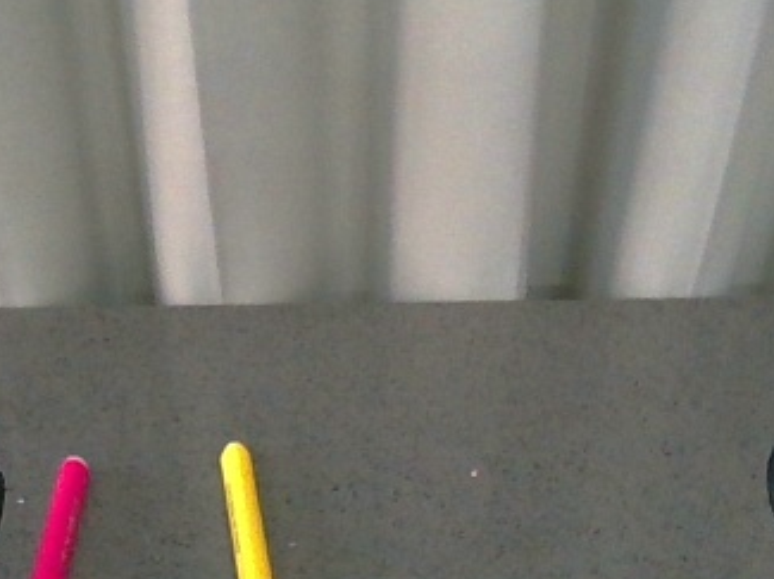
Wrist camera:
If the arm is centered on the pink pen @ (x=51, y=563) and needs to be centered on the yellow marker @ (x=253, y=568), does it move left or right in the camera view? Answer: right
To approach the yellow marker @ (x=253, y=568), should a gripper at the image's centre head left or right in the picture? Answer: left
